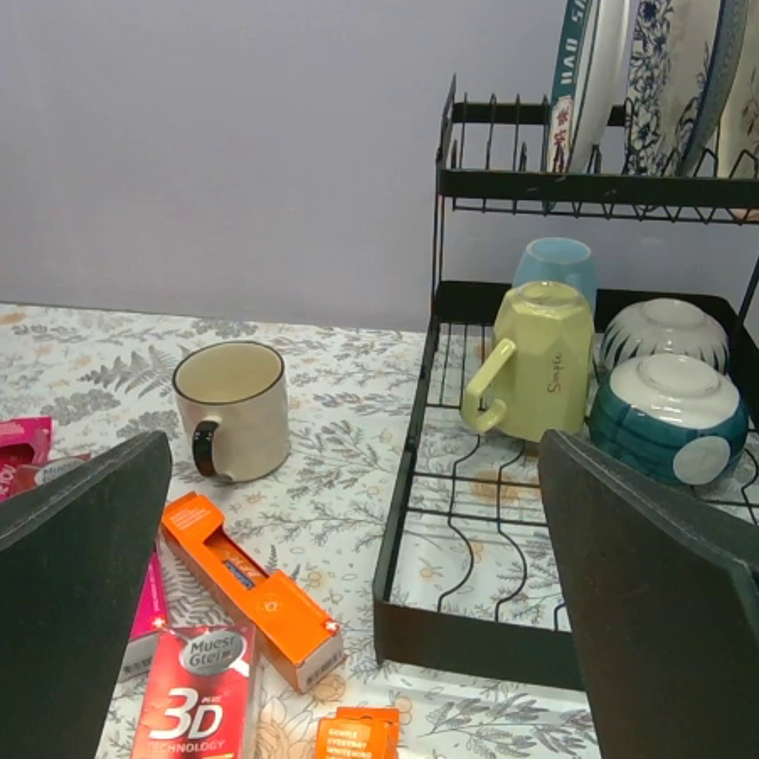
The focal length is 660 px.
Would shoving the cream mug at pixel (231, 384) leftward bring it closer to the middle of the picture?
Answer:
No.
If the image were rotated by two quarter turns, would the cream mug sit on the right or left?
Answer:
Right.
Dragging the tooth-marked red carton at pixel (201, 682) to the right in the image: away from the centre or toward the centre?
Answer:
Toward the centre.
